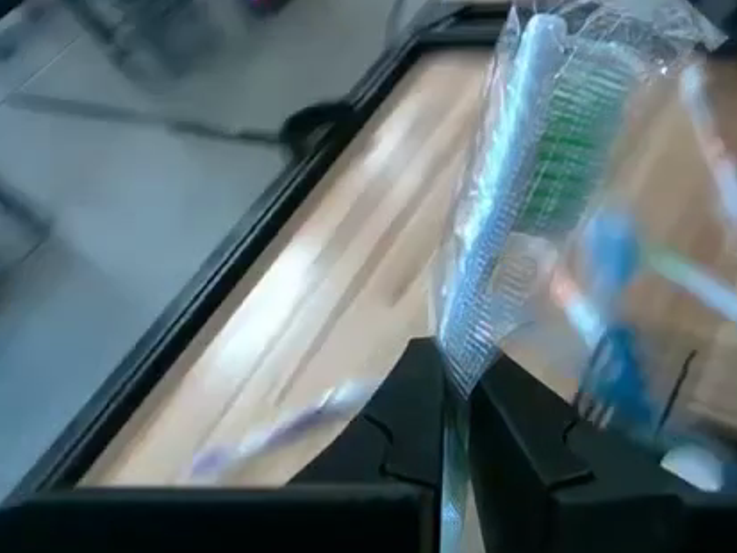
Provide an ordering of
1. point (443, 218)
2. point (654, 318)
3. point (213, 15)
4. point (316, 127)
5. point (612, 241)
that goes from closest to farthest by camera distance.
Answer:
1. point (654, 318)
2. point (612, 241)
3. point (443, 218)
4. point (316, 127)
5. point (213, 15)

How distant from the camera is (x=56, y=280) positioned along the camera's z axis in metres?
2.622

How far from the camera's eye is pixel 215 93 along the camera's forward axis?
3.074m

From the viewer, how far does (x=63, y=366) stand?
2184mm

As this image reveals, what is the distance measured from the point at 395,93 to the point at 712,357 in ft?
1.521

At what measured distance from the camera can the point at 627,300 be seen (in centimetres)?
38.7

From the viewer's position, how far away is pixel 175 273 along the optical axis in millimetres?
2244

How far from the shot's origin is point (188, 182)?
264.1cm

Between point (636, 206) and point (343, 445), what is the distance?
425 mm

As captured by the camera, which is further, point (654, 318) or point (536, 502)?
point (654, 318)

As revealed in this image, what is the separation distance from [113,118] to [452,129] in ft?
11.206

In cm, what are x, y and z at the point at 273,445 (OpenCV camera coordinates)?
(-7.1, 12.8, 44.1)

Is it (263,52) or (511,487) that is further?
(263,52)

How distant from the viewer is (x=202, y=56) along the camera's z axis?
346.1 centimetres

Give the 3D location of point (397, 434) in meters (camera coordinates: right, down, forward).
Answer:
(0.004, 0.019, 0.069)

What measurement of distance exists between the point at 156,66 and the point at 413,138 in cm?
349.6

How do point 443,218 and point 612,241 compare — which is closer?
point 612,241

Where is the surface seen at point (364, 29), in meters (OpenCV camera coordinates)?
(-0.015, -1.204, 2.809)

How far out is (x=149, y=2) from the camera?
132.60 inches

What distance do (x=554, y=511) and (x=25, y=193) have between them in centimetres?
380.2

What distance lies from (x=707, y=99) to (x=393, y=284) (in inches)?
12.01

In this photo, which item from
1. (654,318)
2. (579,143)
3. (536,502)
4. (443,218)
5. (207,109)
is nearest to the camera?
(536,502)

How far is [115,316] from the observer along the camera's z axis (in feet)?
7.376
